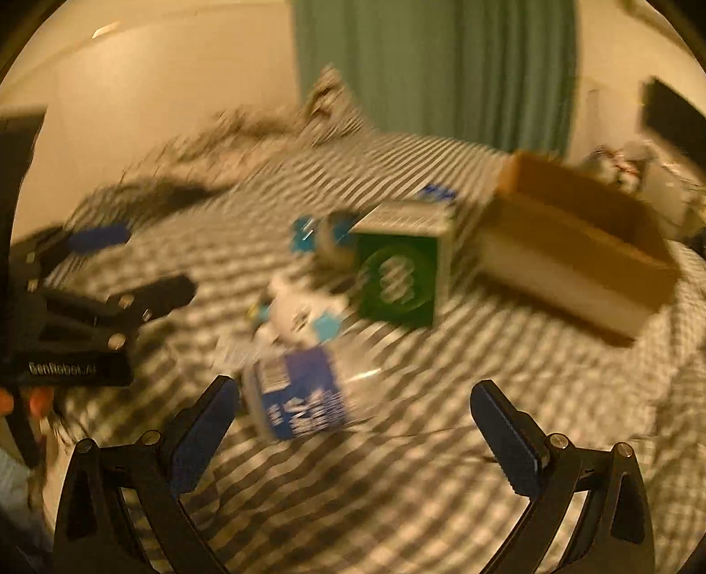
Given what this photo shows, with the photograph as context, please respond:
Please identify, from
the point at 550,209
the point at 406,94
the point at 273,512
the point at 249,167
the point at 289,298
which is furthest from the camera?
the point at 406,94

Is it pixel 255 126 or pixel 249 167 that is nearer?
pixel 249 167

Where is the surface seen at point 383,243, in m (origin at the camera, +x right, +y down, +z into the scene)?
(0.024, -0.035, 0.218)

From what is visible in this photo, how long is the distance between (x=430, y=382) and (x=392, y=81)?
1.449 metres

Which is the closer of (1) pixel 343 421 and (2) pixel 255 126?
(1) pixel 343 421

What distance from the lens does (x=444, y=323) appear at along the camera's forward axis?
9.76 inches

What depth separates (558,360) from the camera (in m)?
0.191

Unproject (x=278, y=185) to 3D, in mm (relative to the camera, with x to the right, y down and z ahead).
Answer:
(-123, -168, 429)

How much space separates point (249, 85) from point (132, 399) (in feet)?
2.691

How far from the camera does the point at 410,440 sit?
0.561ft

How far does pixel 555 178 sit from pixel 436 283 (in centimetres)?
27.2

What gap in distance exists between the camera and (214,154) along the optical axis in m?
0.573

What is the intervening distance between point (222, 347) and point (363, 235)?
14.7cm

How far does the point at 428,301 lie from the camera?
0.227 metres

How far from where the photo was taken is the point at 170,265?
210 millimetres

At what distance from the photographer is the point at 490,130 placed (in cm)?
174.9

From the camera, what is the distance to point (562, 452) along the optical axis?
5.3cm

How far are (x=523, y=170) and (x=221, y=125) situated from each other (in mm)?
670

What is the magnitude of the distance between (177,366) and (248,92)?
779 mm

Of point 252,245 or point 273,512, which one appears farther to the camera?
point 252,245

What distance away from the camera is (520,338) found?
214 millimetres

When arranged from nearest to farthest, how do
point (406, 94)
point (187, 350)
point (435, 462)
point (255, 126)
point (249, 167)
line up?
point (435, 462) < point (187, 350) < point (249, 167) < point (255, 126) < point (406, 94)

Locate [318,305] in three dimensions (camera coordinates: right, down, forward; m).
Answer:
(-0.029, 0.015, 0.230)
